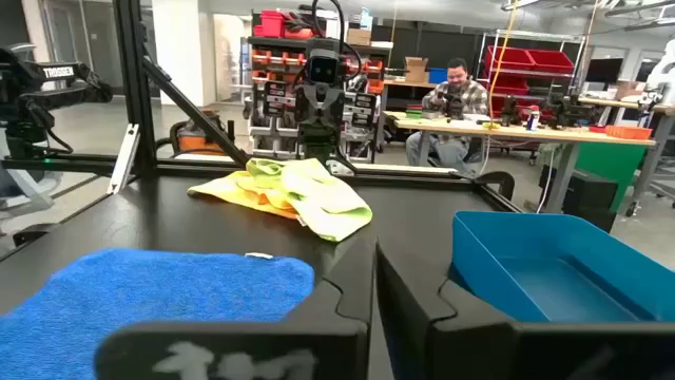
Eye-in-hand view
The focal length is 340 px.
(1) How far are the pincers' tips from the towel at (x=124, y=286)? (in centimeters)
Solution: The towel at (x=124, y=286) sits 35.5 centimetres from the gripper's fingertips.
